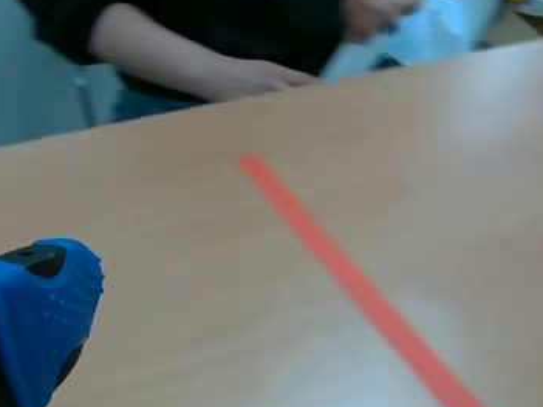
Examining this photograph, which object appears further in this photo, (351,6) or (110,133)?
(351,6)

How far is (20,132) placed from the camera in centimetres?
100.8

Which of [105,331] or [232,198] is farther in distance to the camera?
[232,198]

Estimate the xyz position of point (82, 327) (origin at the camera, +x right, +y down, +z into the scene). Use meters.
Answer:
(-0.033, 0.022, 0.106)

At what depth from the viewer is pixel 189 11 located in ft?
2.405

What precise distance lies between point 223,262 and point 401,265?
0.118 meters

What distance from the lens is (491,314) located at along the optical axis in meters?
0.367

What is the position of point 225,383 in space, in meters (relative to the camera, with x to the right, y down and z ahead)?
(-0.025, 0.097, 0.325)

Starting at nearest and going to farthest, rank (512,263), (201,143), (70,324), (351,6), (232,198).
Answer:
(70,324) → (512,263) → (232,198) → (201,143) → (351,6)

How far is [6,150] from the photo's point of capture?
1.650 feet

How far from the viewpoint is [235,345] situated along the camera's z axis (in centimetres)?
34.6

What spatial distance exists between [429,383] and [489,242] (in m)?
0.137

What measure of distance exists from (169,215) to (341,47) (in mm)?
476

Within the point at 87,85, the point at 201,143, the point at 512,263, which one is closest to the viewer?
the point at 512,263

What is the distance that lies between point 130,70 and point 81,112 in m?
0.351

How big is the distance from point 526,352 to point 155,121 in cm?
35.7

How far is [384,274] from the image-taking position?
39.3cm

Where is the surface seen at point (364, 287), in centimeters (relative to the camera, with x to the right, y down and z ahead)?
(5.9, 5.3, 38.4)

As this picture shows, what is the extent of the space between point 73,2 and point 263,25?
21.9 centimetres

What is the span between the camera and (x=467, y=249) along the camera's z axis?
0.415 m

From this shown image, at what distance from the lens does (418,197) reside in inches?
18.19

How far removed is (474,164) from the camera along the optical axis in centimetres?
50.0

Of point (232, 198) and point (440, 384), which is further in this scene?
point (232, 198)
